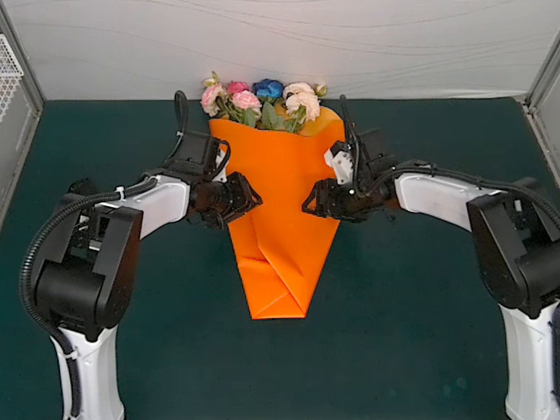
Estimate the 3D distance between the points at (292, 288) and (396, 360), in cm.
20.5
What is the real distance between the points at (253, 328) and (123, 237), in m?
0.440
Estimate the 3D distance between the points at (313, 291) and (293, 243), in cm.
10.3
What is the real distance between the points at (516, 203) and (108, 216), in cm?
47.8
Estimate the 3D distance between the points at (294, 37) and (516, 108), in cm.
56.5
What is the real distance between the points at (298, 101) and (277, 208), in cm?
26.9
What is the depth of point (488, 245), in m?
0.573
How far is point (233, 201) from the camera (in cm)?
90.6
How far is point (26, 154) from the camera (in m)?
1.153
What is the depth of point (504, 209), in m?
0.618
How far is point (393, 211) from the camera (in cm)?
78.1
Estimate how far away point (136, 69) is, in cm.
121.2
